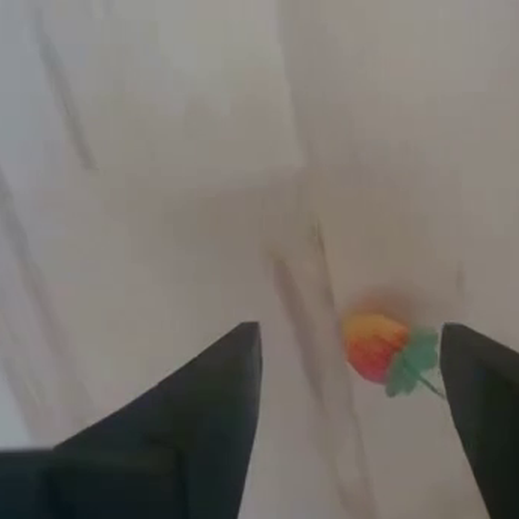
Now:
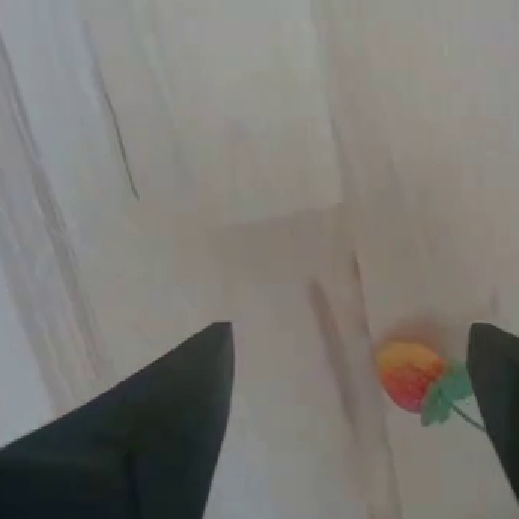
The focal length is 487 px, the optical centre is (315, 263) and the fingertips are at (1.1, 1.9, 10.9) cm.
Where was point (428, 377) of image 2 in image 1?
[392, 348]
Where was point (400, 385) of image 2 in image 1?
[366, 357]
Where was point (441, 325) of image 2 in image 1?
[407, 296]
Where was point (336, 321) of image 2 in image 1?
[299, 292]
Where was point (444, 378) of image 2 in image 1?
[409, 348]
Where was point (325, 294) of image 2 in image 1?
[287, 263]
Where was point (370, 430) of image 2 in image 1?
[337, 403]
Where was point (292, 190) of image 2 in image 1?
[251, 155]
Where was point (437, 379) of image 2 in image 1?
[401, 350]
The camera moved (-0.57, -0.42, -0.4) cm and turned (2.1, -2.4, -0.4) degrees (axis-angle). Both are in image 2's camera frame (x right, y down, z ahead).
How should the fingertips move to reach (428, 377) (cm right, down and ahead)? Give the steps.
Match in image 1: (392, 348)
Lens distortion: small
Without the rotation = (392, 348) rotated by (-2.1, 2.4, 0.4) degrees = (413, 368)
Shift in x = 413 - 428 = -15 px
Pixels from centre = 413 - 315 = 98 px
Depth = (focal length * move right - pixels from centre * move ahead) / shift = (487 * (-0.57) - 98 * (-0.4)) / (-15) = (-277.59 - (-39.2)) / (-15) = -238.39 / (-15) = 15.9 cm
Right of the camera = (x - centre x) * depth / focal length = (428 - 315) * 15.9 / 487 = 3.7 cm
Down from the camera = (y - centre y) * depth / focal length = (377 - 263) * 15.9 / 487 = 3.7 cm
From the fingertips = (right, down, depth) - fingertips = (3.7, 3.7, 15.9) - (1.1, 1.9, 10.9) = (2.6, 1.8, 5.0) cm
If I closed now, would that point be between the fingertips? no
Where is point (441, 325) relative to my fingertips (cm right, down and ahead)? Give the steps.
Match in image 1: (407, 296)
Lens distortion: small
Without the rotation = (407, 296) rotated by (-2.1, 2.4, 0.4) degrees = (428, 315)
Shift in x = 428 - 441 = -13 px
Pixels from centre = 428 - 315 = 113 px
Depth = (focal length * move right - pixels from centre * move ahead) / shift = (487 * (-0.57) - 113 * (-0.4)) / (-13) = (-277.59 - (-45.2)) / (-13) = -232.39 / (-13) = 17.9 cm
Right of the camera = (x - centre x) * depth / focal length = (441 - 315) * 17.9 / 487 = 4.6 cm
Down from the camera = (y - centre y) * depth / focal length = (325 - 263) * 17.9 / 487 = 2.3 cm
From the fingertips = (right, down, depth) - fingertips = (4.6, 2.3, 17.9) - (1.1, 1.9, 10.9) = (3.5, 0.4, 7.0) cm
If I closed now, would that point be between the fingertips? no
